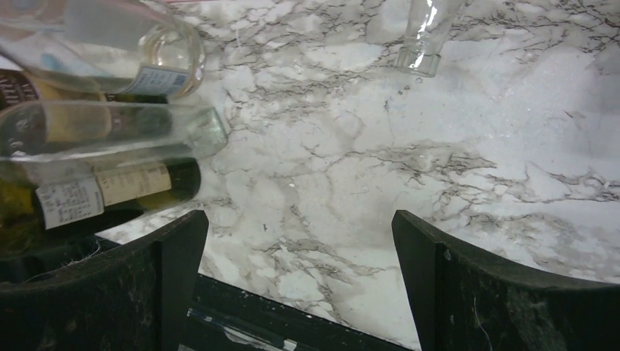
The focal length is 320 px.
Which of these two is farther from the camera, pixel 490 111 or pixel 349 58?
pixel 349 58

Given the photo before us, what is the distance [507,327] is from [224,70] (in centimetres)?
36.2

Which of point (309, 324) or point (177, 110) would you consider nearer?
point (177, 110)

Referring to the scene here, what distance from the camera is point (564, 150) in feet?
0.836

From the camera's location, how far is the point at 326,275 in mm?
358

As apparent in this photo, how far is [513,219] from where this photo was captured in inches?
10.92

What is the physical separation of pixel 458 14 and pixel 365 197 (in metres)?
0.183

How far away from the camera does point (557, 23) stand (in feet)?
0.795

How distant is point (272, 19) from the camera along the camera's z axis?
328 mm

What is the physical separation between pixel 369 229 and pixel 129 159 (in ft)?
0.835

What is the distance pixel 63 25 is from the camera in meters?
0.247

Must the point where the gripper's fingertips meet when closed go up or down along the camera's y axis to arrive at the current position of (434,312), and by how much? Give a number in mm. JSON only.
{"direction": "down", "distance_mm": 24}

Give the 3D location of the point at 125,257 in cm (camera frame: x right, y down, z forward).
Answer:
(-5.3, 2.2, 8.9)

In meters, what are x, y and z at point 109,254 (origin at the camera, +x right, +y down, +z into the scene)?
(-0.060, 0.023, 0.093)

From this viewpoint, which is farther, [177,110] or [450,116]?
[177,110]

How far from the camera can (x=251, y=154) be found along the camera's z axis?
0.367 metres

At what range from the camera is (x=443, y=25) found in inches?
10.65

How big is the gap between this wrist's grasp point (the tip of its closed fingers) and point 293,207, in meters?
0.211

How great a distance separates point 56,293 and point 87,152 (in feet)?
0.900

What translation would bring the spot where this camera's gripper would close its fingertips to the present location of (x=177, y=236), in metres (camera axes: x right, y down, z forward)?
(-0.044, 0.003, -0.034)

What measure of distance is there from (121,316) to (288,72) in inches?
11.45

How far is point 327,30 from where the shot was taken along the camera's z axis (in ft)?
1.013

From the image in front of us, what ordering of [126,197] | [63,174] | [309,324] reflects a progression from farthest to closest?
[309,324]
[126,197]
[63,174]

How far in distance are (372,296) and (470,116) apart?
206 millimetres

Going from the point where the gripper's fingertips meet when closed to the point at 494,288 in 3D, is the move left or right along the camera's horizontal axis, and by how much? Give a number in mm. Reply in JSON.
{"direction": "right", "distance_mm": 45}

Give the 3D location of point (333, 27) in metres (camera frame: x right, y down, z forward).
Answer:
(0.021, -0.146, 0.306)

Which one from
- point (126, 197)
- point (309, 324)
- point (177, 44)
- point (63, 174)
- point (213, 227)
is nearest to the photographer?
point (63, 174)
